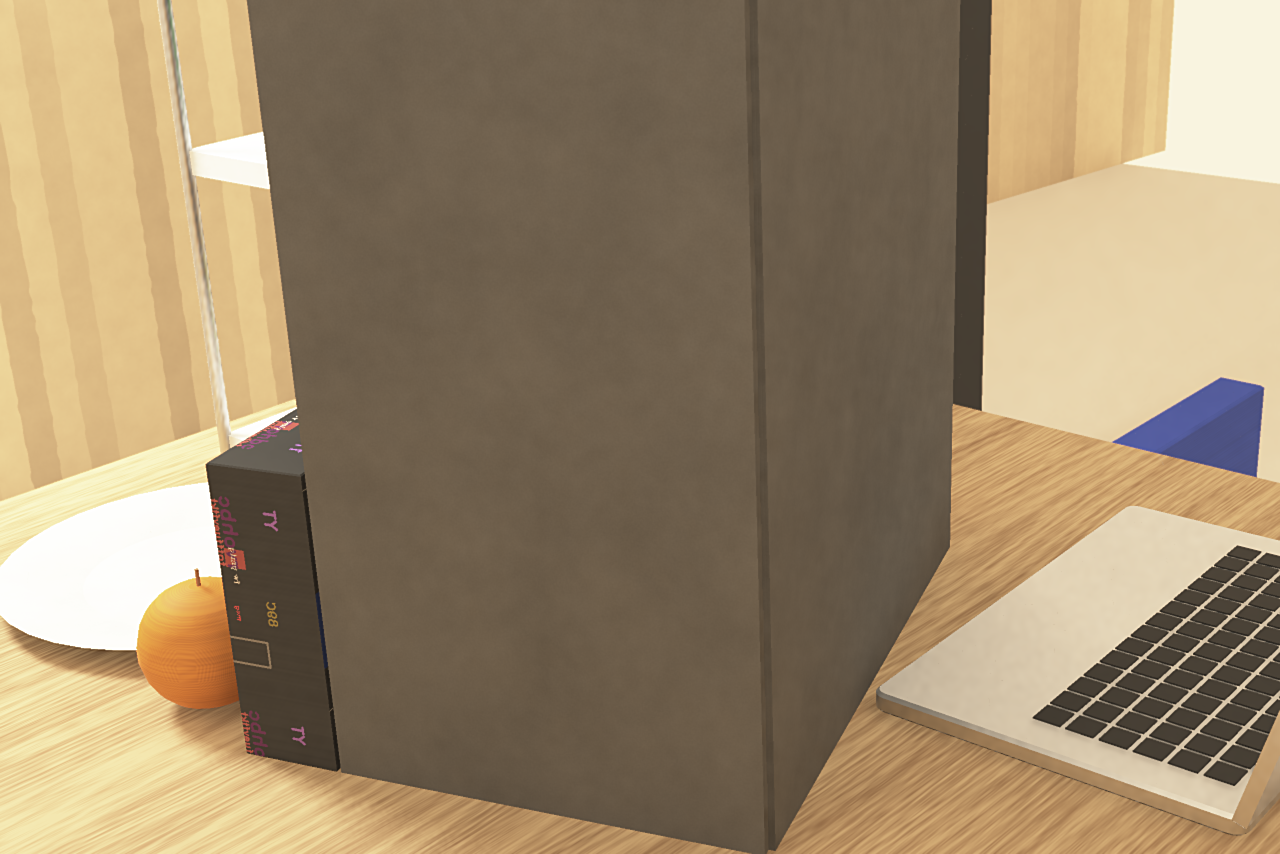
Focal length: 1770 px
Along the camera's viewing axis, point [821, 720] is 92 cm out.
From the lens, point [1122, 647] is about 101 cm away.
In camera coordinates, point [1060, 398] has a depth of 380 cm.
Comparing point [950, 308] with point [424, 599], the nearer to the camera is point [424, 599].
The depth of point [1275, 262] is 467 cm.
